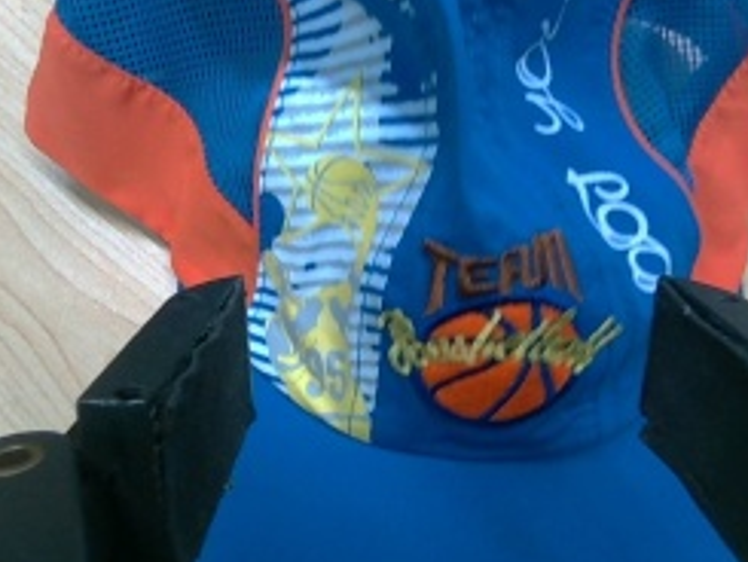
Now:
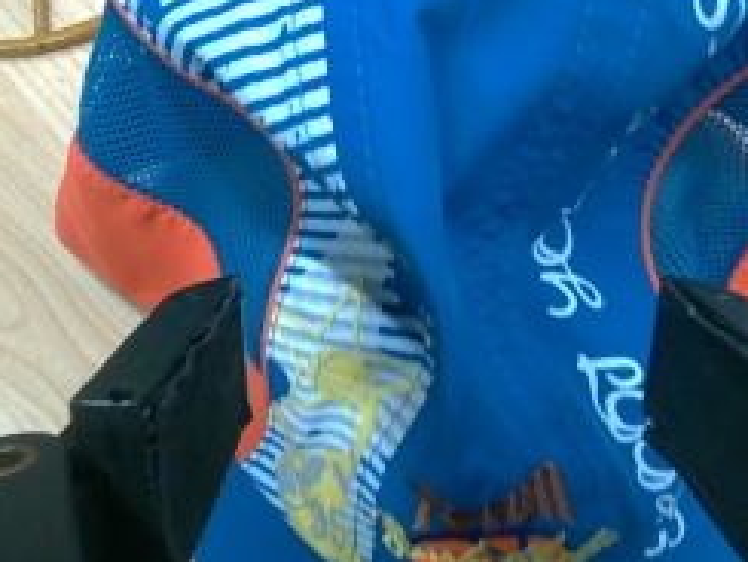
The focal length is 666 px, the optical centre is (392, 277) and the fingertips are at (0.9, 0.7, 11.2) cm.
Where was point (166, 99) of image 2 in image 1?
out of view
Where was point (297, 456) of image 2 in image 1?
[292, 301]
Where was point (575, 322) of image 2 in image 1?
[561, 139]
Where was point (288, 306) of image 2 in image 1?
[282, 127]
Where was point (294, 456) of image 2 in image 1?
[288, 302]
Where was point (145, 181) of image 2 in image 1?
[125, 56]
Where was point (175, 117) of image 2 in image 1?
out of view
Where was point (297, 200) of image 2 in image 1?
[288, 28]
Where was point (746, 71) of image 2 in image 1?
out of view
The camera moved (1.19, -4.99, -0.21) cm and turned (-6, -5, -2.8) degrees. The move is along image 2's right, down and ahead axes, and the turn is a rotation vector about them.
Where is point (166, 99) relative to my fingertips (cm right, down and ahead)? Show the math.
Match in image 1: out of view, so can't triangulate
Depth ≈ 14.2 cm
Right of the camera = (x − centre x) × depth ÷ focal length = (166 − 392) × 14.2 ÷ 666 = -4.8 cm
Down from the camera = (y − centre y) × depth ÷ focal length = (99 − 277) × 14.2 ÷ 666 = -3.8 cm
From the fingertips = (right, down, depth) − fingertips = (-4.8, -3.8, 14.2) − (0.9, 0.7, 11.2) = (-5.7, -4.5, 3.0) cm
Between the fingers? no
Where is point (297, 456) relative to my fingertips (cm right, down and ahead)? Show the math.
Match in image 1: (292, 301)
Lens distortion: small
With the camera's turn undone = (292, 301) rotated by (6, 5, 2.8) degrees = (351, 228)
Shift in y = 228 − 456 = -228 px
Pixels from centre = 228 − 277 = -49 px
Depth = (focal length × move down − pixels from centre × move ahead) ÷ shift = (666 × (-4.99) − (-49) × (-0.21)) ÷ (-228) = (-3323.34 − 10.29) ÷ (-228) = -3333.63 ÷ (-228) = 14.6 cm
Right of the camera = (x − centre x) × depth ÷ focal length = (297 − 392) × 14.6 ÷ 666 = -2.1 cm
Down from the camera = (y − centre y) × depth ÷ focal length = (456 − 277) × 14.6 ÷ 666 = 3.9 cm
From the fingertips = (right, down, depth) − fingertips = (-2.1, 3.9, 14.6) − (0.9, 0.7, 11.2) = (-3.0, 3.2, 3.4) cm
Between the fingers? no
